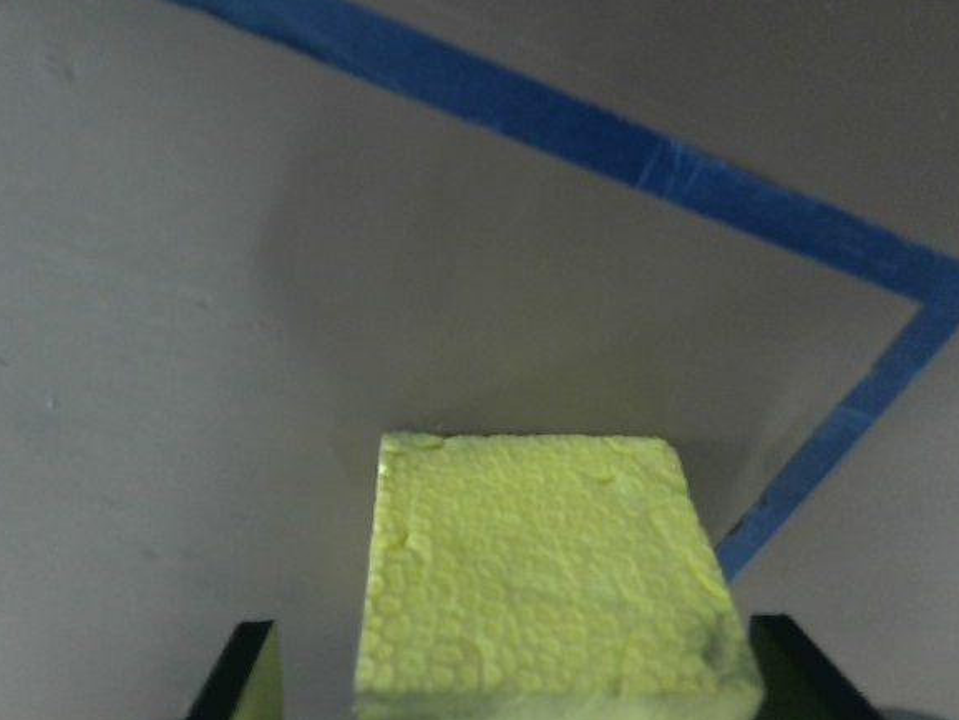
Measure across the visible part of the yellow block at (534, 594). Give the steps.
Actual size ~ 5.8 cm
Edge pixels: (367, 594), (727, 594)
Apparent size = 727 - 367 = 360 px
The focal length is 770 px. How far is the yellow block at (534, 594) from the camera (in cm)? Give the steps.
Distance = focal length * actual size / apparent size = 770 * 5.8 / 360 = 12.4 cm
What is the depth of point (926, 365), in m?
0.151
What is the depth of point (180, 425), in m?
0.154
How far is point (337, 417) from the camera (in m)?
0.154
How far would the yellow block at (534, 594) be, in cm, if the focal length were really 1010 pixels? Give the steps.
Distance = focal length * actual size / apparent size = 1010 * 5.8 / 360 = 16.3 cm
